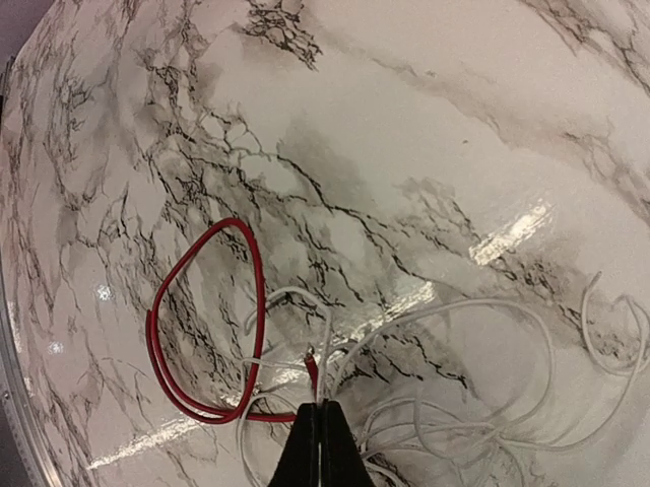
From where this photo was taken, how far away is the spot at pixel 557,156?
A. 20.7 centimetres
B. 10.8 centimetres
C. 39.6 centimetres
B
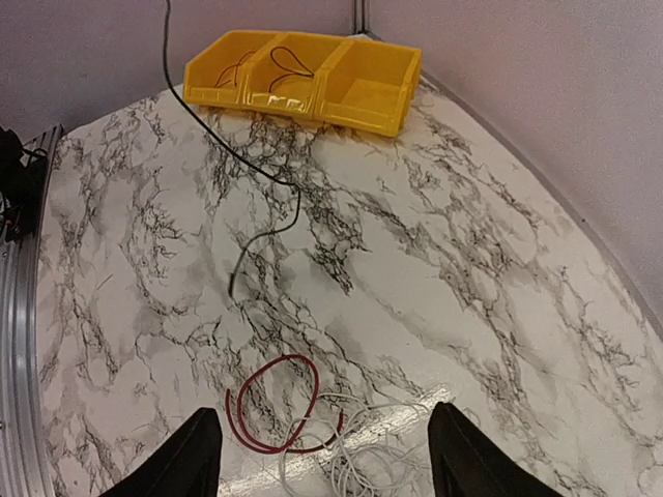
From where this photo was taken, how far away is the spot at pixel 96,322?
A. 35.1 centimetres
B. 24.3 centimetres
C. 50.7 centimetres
A
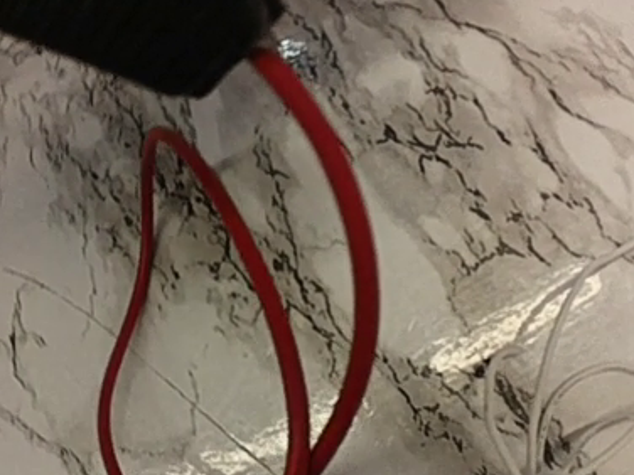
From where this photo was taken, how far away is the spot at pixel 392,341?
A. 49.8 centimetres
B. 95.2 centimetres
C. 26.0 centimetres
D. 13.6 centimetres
D
